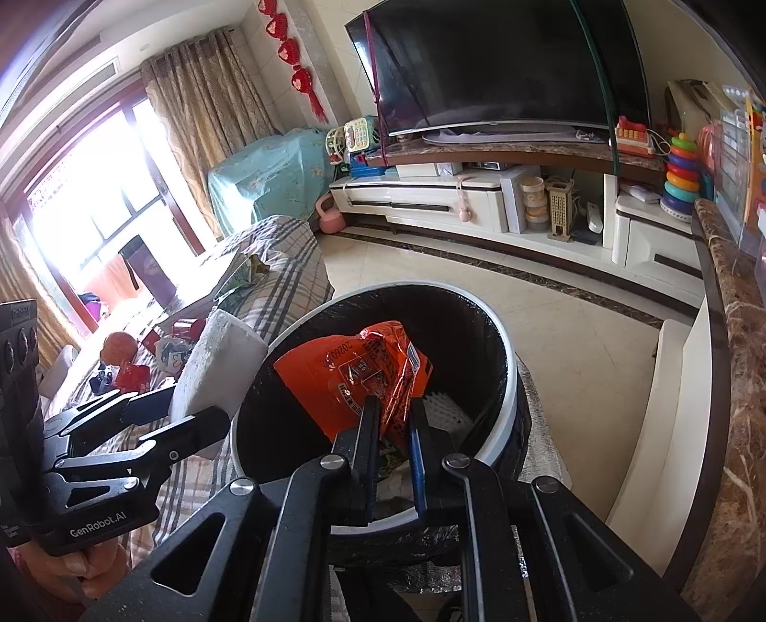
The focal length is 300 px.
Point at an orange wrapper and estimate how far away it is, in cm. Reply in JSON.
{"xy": [331, 374], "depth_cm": 12.7}
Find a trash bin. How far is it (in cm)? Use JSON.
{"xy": [461, 335], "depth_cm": 23.3}
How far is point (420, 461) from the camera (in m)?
0.08
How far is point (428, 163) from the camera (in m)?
1.07
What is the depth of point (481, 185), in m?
0.94
